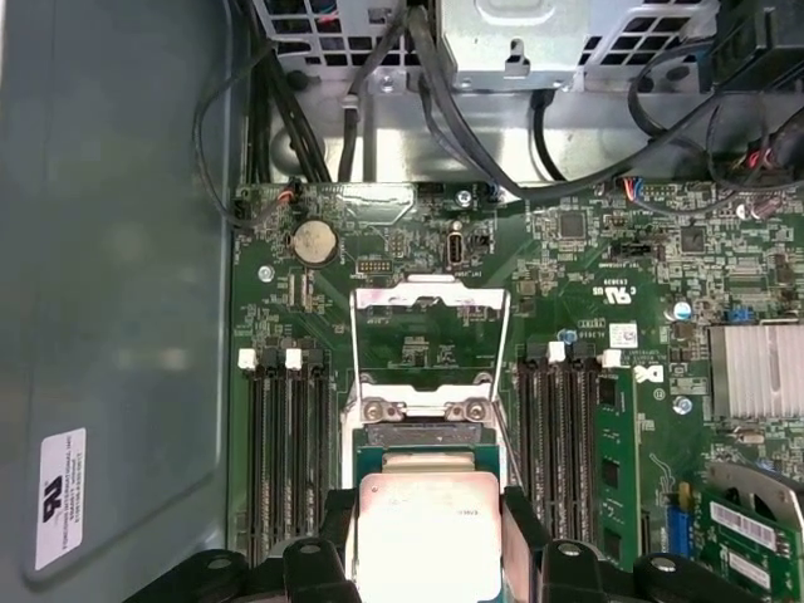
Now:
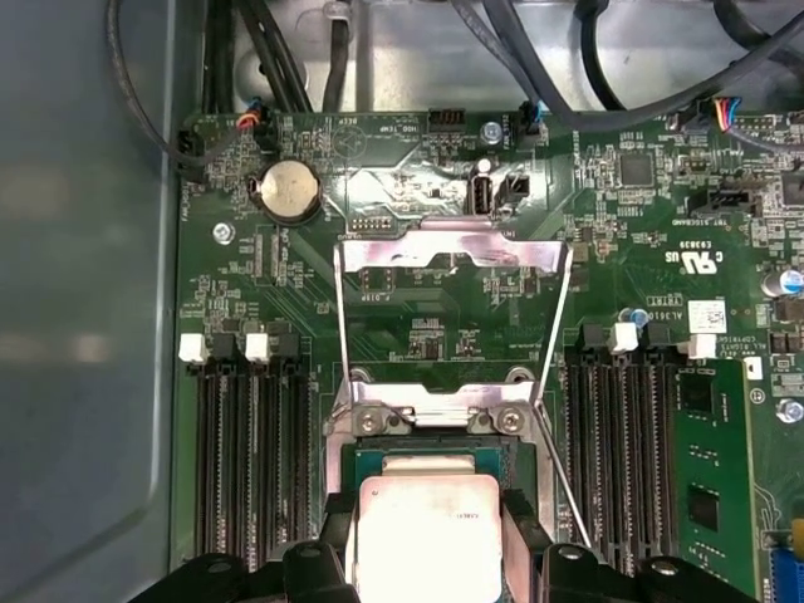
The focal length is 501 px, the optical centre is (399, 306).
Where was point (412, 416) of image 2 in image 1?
[404, 408]
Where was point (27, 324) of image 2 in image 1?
[155, 346]
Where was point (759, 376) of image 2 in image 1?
[661, 379]
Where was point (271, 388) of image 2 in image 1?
[302, 388]
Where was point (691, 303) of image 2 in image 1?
[611, 325]
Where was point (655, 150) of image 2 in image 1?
[586, 210]
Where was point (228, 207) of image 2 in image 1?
[268, 254]
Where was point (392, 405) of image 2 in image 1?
[390, 400]
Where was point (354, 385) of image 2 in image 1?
[362, 385]
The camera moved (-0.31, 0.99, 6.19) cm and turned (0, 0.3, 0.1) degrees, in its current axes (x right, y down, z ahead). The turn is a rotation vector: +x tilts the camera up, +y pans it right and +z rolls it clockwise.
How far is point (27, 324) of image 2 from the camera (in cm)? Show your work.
Match in image 1: (155, 346)
Lens distortion: small
With the camera's turn undone = (155, 346) rotated by (0, -0.3, -0.1) degrees = (152, 347)
Disparity in x = 152 - 27 = 125 px
Pixels from centre = 152 - 399 = -247 px
Depth = (focal length * move right - pixels from centre * move ahead) / disparity = (501 * (-0.31) - (-247) * 6.19) / 125 = (-155.31 - (-1528.93)) / 125 = 1373.62 / 125 = 11.0 cm
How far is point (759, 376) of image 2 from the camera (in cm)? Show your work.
Match in image 1: (661, 379)
Lens distortion: small
With the camera's turn undone = (661, 379) rotated by (0, -0.3, -0.1) degrees = (658, 378)
Disparity in x = 658 - 759 = -101 px
Pixels from centre = 658 - 399 = 259 px
Depth = (focal length * move right - pixels from centre * move ahead) / disparity = (501 * (-0.31) - 259 * 6.19) / (-101) = (-155.31 - 1603.21) / (-101) = -1758.52 / (-101) = 17.4 cm
